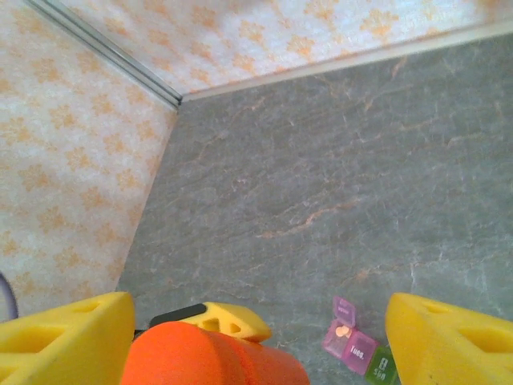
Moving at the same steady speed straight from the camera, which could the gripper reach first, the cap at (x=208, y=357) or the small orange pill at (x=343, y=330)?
The cap
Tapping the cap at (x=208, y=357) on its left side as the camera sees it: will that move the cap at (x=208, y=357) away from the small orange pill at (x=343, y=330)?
No
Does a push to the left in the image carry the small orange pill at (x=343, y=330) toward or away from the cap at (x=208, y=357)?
Toward
